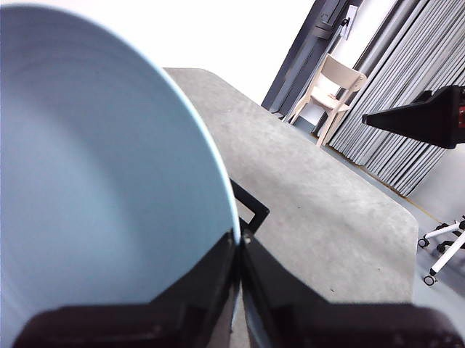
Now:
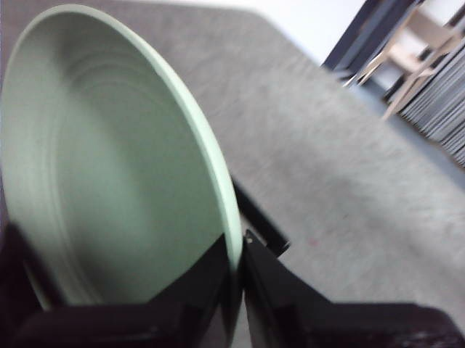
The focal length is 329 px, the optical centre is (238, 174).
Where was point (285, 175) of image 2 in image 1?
[253, 183]
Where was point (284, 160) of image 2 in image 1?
[250, 173]
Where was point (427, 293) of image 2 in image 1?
[361, 252]
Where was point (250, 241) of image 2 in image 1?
on the gripper
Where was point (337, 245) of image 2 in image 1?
[296, 225]
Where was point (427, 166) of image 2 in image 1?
[350, 173]
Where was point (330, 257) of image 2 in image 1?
[293, 232]
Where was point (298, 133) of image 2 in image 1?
[255, 155]
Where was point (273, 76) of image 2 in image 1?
[229, 117]
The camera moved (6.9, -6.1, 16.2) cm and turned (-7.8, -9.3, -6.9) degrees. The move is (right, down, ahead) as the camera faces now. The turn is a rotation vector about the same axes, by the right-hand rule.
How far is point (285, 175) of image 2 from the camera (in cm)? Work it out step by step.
Same point in image 1: (253, 183)
Lens distortion: small
With the camera's turn undone = (253, 183) rotated by (7.8, 9.3, 6.9) degrees = (309, 143)
Shift in y = 143 - 175 = -32 px
Pixels from centre = 143 - 174 = -31 px
Depth = (focal length · move down - pixels from centre · move ahead) / shift = (329 · (-6.1) - (-31) · 16.2) / (-32) = (-2006.9 - (-502.2)) / (-32) = -1504.7 / (-32) = 47.0 cm
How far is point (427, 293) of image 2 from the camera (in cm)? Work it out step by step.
Same point in image 1: (361, 252)
Lens distortion: small
With the camera's turn undone = (361, 252) rotated by (7.8, 9.3, 6.9) degrees = (414, 228)
Shift in y = 228 - 293 = -65 px
Pixels from centre = 228 - 174 = 54 px
Depth = (focal length · move down - pixels from centre · move ahead) / shift = (329 · (-6.1) - 54 · 16.2) / (-65) = (-2006.9 - 874.8) / (-65) = -2881.7 / (-65) = 44.3 cm
